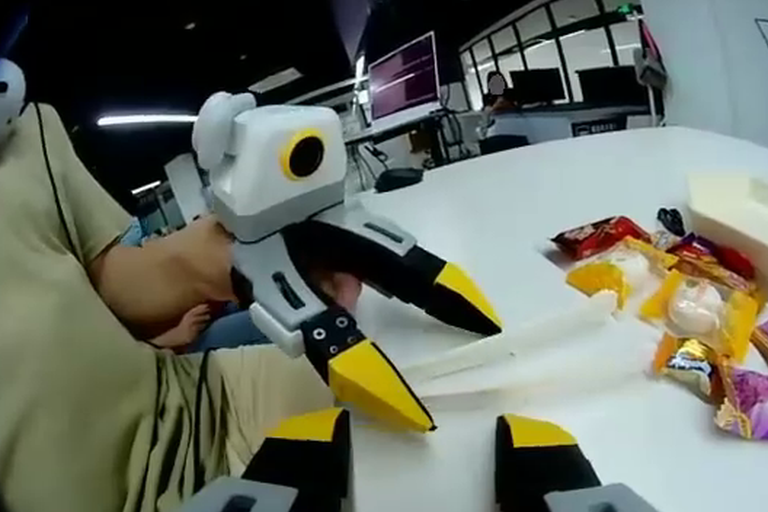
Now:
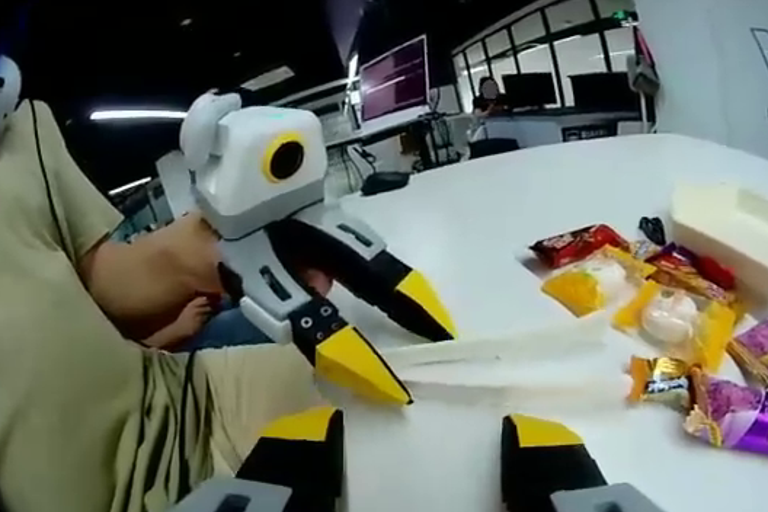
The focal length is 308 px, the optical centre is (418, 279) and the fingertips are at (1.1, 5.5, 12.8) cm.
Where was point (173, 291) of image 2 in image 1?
[186, 298]
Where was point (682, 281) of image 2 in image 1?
[705, 271]
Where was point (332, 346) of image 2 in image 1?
[346, 362]
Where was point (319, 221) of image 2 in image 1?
[342, 221]
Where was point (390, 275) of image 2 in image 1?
[427, 269]
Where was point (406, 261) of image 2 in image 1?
[439, 255]
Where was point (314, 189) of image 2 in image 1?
[336, 188]
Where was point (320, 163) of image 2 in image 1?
[340, 159]
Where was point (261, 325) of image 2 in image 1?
[270, 334]
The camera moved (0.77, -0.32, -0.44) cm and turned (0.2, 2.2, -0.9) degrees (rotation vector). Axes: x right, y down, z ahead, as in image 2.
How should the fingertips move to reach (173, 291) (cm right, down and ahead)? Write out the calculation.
Match in image 1: (186, 298)
Lens distortion: too large to triangulate
Depth ≈ 18.0 cm
Right of the camera ≈ -18.7 cm
Down from the camera ≈ 0.9 cm
From the fingertips = (right, down, depth) - fingertips = (-18.7, 0.9, 18.0) - (1.1, 5.5, 12.8) = (-19.8, -4.6, 5.2) cm
Between the fingers? no
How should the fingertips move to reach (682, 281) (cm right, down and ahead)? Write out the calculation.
Match in image 1: (705, 271)
Lens distortion: too large to triangulate
Depth ≈ 14.6 cm
Right of the camera ≈ 17.4 cm
Down from the camera ≈ 0.1 cm
From the fingertips = (right, down, depth) - fingertips = (17.4, 0.1, 14.6) - (1.1, 5.5, 12.8) = (16.3, -5.4, 1.8) cm
Between the fingers? no
